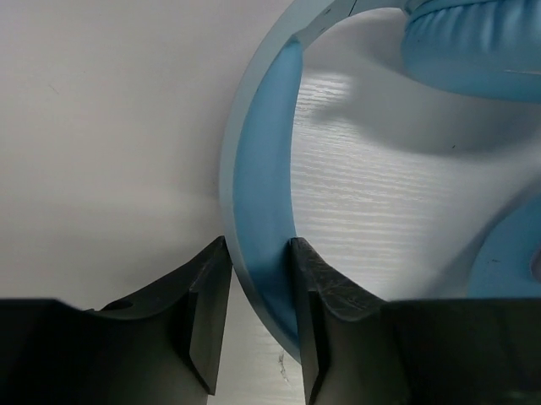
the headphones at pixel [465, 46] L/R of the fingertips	right
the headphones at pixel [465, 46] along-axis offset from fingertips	1.8cm
